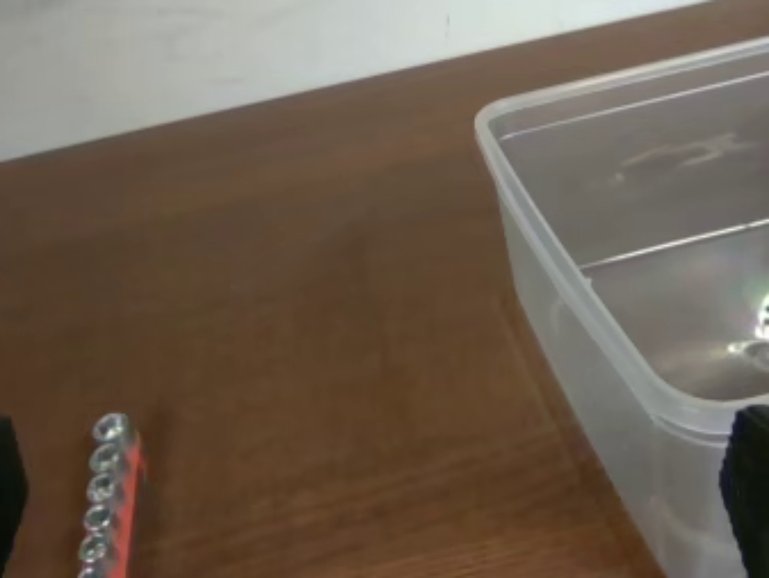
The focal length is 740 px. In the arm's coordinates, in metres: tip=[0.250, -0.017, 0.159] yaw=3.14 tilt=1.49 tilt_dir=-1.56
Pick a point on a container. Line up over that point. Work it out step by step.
Container: at (605, 343)
Where the gripper would land: below the picture
Offset right in the picture ≈ 0.053 m
Offset up in the picture ≈ 0.093 m
Picture right, in the arm's axes = (cos(yaw), sin(yaw)) = (cos(3.14), sin(3.14)) = (-1.000, 0.002)
Picture up, in the arm's axes = (-sin(yaw), cos(yaw)) = (-0.002, -1.000)
Move = offset right × picture right + offset up × picture up = 0.053 × (-1.000, 0.002) + 0.093 × (-0.002, -1.000) = (-0.053, -0.093) m
Goal = tip + move = (0.250, -0.017) + (-0.053, -0.093) = (0.197, -0.110) m
Distance to move = √((-0.053)² + (-0.093)²) = 0.107 m
Lined up to begin with (within 0.02 m)? 0.107 ≥ 0.02, so no
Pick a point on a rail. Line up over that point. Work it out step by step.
Rail: at (103, 506)
Where the gripper would land: below the picture
Offset right in the picture ≈ -0.130 m
Offset up in the picture ≈ 0.112 m
Picture right, in the arm's axes = (cos(yaw), sin(yaw)) = (cos(3.14), sin(3.14)) = (-1.000, 0.002)
Picture up, in the arm's axes = (-sin(yaw), cos(yaw)) = (-0.002, -1.000)
Move = offset right × picture right + offset up × picture up = -0.130 × (-1.000, 0.002) + 0.112 × (-0.002, -1.000) = (0.130, -0.112) m
Goal = tip + move = (0.250, -0.017) + (0.130, -0.112) = (0.380, -0.129) m
Distance to move = √(0.130² + (-0.112)²) = 0.172 m
Lined up to begin with (within 0.02 m)? 0.172 ≥ 0.02, so no
